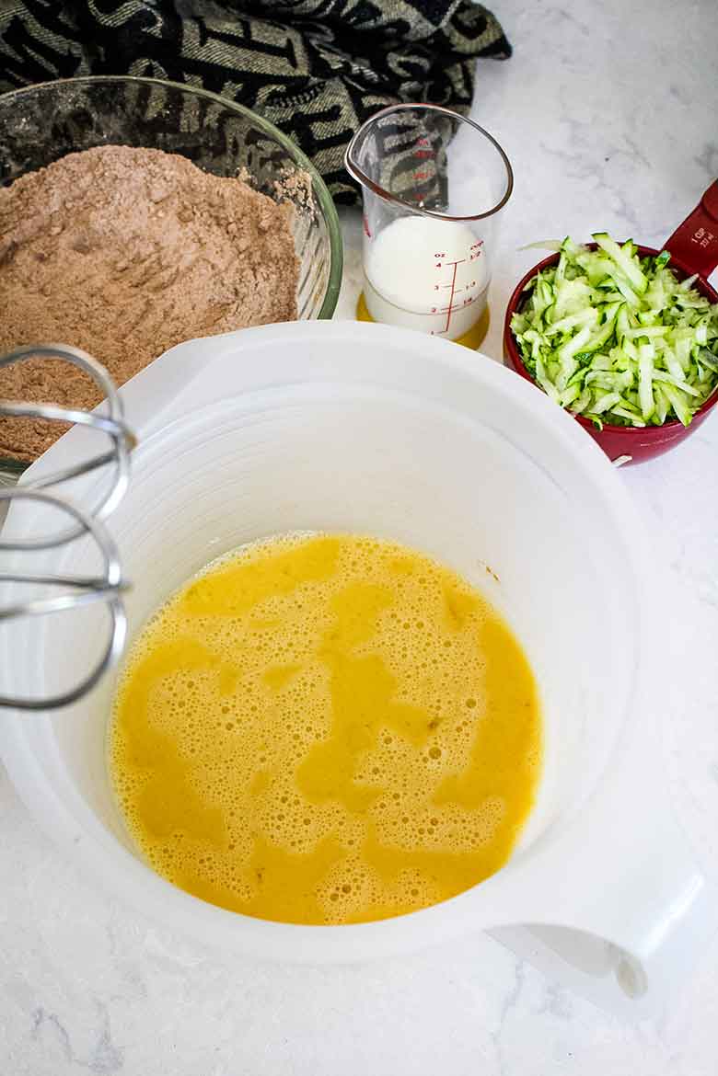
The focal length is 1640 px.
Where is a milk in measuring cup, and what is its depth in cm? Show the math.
Location: (426, 276)
Endpoints: (364, 248), (485, 302)
Span in the image = √((485 - 364)² + (302 - 248)²) = 133 px
Real span ≈ 4.9 cm
Distance = focal length × real span / span in the image = 1640 × 4.9 / 133 = 60.4 cm
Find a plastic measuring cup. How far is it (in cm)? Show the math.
Location: (427, 219)
Endpoints: (423, 105), (434, 335)
Span in the image = √((434 - 423)² + (335 - 105)²) = 230 px
Real span ≈ 8.6 cm
Distance = focal length × real span / span in the image = 1640 × 8.6 / 230 = 61.3 cm
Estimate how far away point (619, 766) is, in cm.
46.3
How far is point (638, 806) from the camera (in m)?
0.456
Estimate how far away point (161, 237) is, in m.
0.606
